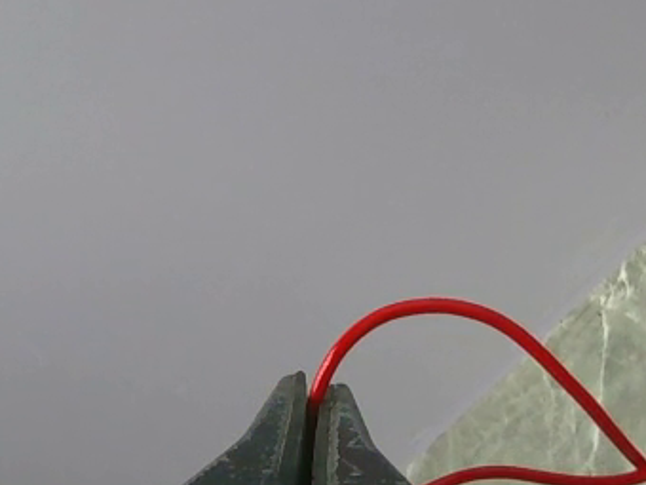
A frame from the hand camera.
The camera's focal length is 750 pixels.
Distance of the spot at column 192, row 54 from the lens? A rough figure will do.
It's roughly 19 inches from the lens.
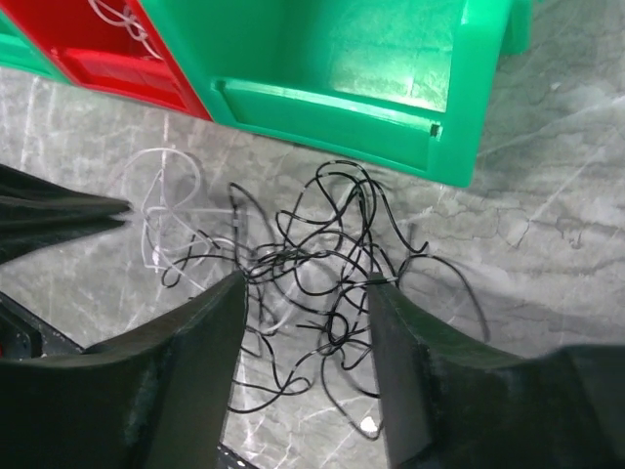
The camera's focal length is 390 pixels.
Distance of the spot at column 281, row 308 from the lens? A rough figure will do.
It's roughly 9 inches from the lens.
